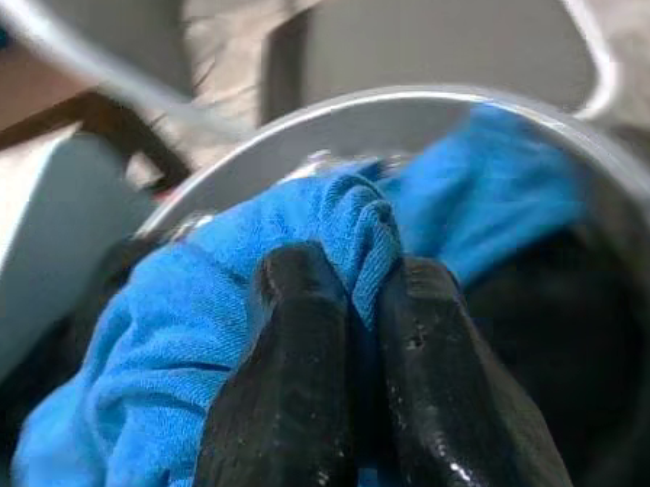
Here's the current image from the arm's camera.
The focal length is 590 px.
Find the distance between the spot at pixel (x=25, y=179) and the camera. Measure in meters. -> Roughly 0.411 m.
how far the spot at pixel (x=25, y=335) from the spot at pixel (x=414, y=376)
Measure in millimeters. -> Roughly 356 mm.
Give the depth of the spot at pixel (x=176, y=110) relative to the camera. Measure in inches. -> Roughly 18.8 in.
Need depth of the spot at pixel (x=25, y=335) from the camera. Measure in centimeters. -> Roughly 35.9 cm.
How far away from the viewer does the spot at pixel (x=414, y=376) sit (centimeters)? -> Roughly 6.5 cm.
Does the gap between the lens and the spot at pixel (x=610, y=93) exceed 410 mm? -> Yes.
